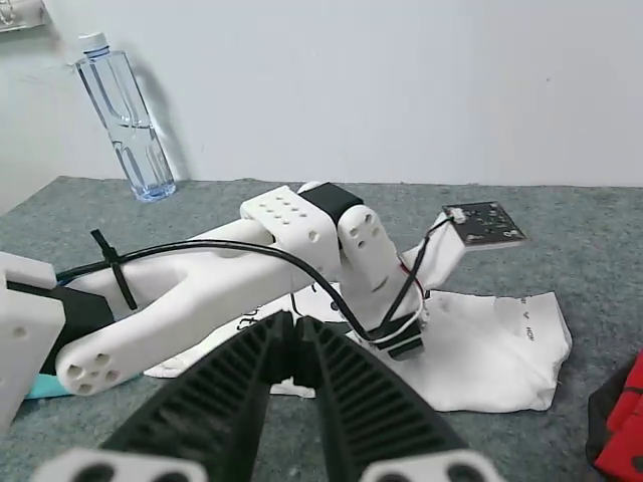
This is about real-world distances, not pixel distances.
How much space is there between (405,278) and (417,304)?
0.019 metres

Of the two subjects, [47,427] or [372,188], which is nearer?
[47,427]

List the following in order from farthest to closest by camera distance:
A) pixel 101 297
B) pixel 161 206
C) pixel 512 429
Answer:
pixel 161 206 → pixel 512 429 → pixel 101 297

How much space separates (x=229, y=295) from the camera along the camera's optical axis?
22.0cm

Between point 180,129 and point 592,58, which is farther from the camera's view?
point 180,129

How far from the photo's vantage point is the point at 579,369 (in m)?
0.344

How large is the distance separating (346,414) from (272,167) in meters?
0.610

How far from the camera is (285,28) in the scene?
551mm

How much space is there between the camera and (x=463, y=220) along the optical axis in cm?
27.5

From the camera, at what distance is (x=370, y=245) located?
0.801 ft

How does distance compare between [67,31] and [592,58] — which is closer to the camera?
[592,58]

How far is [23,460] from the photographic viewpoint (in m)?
0.350

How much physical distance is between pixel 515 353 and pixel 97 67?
59.8cm

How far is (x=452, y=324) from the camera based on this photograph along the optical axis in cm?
39.3

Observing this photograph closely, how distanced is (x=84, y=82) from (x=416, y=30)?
0.435 m

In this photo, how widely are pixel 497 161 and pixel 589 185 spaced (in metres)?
0.112

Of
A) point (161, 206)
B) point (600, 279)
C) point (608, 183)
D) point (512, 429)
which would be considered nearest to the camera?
point (512, 429)

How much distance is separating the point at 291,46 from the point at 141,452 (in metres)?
0.560

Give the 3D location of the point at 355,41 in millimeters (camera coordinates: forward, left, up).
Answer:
(537, -28, 236)

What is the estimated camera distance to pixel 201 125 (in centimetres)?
66.8

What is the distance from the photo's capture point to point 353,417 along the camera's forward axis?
9.0 centimetres

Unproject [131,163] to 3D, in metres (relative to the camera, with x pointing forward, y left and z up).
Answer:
(0.664, 0.293, 0.114)

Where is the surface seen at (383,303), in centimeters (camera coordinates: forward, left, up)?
(28.2, -3.2, -3.9)
